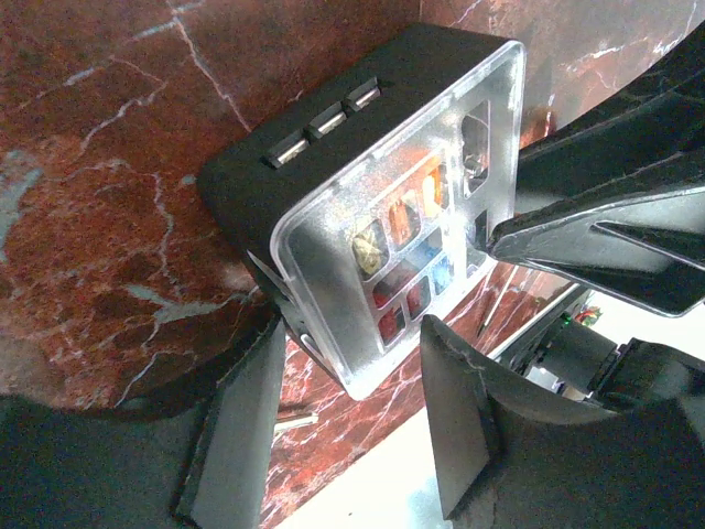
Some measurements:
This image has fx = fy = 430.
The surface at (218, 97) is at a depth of 98 mm.
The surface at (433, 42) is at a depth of 115 mm.
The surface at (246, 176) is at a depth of 96 mm.
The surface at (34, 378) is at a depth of 100 mm.
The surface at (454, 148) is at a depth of 113 mm.
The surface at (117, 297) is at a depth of 105 mm.
